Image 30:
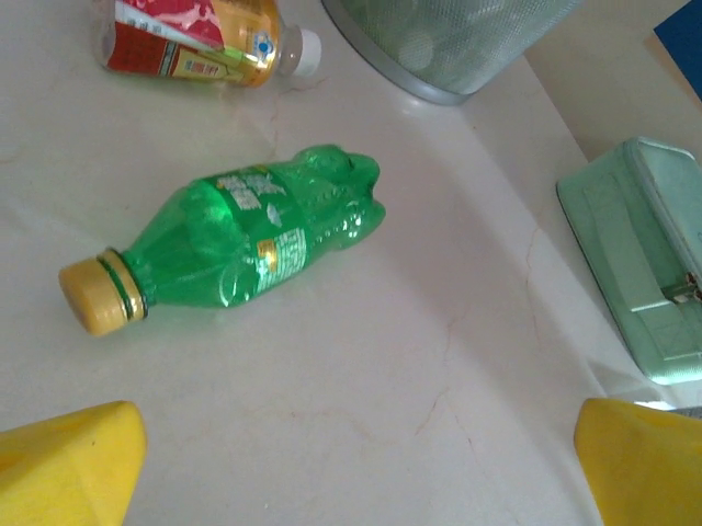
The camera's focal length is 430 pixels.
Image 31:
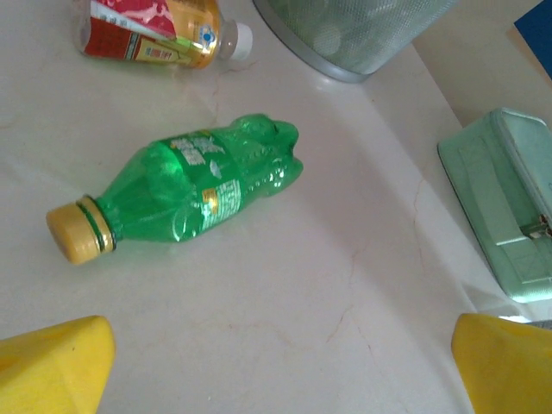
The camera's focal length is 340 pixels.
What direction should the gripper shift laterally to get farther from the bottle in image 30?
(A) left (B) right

B

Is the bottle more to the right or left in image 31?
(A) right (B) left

B

